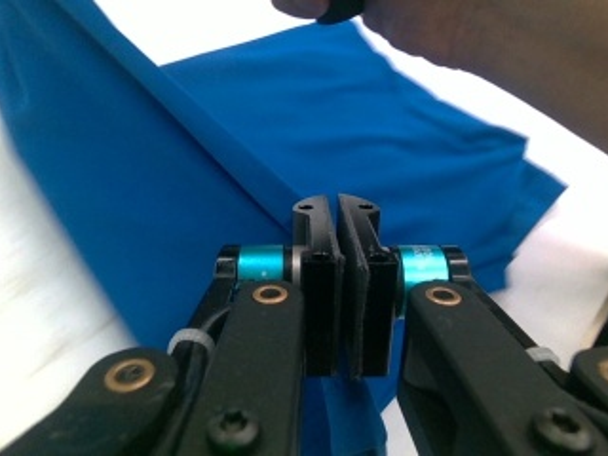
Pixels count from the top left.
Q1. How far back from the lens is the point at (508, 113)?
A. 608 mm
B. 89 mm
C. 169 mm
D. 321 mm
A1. D

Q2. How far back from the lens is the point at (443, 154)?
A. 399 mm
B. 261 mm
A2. B

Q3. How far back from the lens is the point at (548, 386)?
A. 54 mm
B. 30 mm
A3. A

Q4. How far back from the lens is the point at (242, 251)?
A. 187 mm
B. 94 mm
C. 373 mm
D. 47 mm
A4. B

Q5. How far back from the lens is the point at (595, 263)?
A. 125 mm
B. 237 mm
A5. B

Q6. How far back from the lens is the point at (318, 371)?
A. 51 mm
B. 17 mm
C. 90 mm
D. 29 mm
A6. C

